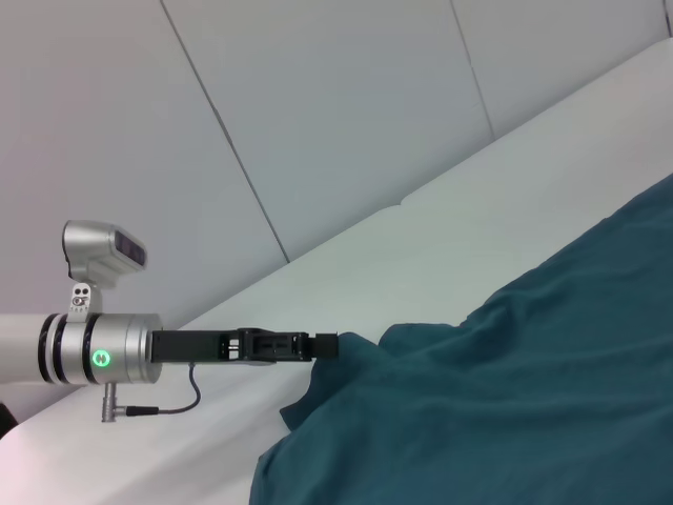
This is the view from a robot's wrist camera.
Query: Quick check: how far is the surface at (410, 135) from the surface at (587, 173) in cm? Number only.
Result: 30.0
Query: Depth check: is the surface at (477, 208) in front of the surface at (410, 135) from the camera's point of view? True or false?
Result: True
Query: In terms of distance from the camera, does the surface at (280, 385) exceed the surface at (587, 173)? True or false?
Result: False
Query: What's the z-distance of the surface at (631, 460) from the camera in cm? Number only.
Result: 37.5
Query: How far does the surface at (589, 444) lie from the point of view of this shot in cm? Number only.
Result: 39.7
